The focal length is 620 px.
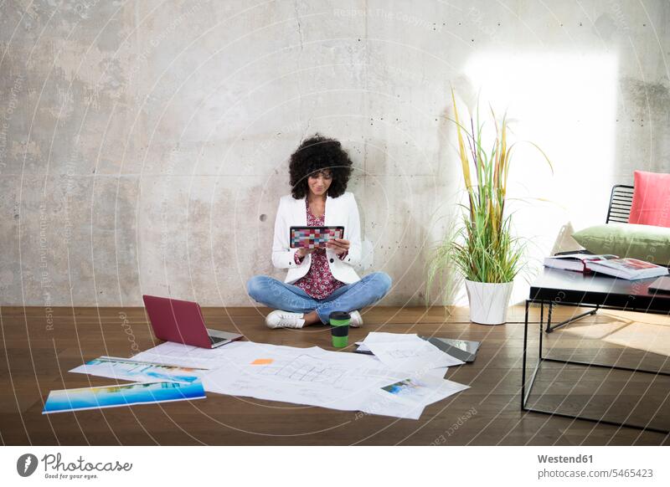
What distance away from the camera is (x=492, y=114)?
3396 mm

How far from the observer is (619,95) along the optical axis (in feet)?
11.2

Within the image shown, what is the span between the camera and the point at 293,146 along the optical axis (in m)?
3.41

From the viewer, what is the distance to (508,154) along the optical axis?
3311 millimetres

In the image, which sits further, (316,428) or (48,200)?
(48,200)

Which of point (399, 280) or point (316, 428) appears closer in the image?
point (316, 428)

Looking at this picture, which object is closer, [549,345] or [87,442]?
[87,442]

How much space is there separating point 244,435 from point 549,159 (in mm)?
2448

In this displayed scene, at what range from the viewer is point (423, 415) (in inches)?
73.6

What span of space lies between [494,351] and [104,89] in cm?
243

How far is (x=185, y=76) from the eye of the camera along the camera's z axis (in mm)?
3375

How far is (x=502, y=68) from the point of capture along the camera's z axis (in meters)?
3.38

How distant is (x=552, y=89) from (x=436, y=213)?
923 millimetres

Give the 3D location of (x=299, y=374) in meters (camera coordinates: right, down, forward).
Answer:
(-0.13, 0.46, 2.21)

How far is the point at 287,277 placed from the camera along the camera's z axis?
3.13 m

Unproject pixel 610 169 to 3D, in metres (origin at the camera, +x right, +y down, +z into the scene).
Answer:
(1.54, -0.41, 3.48)

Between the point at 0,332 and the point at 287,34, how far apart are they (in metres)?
2.06

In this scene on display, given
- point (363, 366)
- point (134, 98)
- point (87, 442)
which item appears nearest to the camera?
point (87, 442)

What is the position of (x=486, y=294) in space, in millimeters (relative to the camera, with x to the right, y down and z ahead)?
(740, 248, 3053)

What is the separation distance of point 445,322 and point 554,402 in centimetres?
111

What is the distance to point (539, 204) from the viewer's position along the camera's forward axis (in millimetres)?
3496

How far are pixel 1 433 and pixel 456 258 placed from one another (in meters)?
2.21

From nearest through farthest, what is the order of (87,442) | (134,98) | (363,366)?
(87,442)
(363,366)
(134,98)
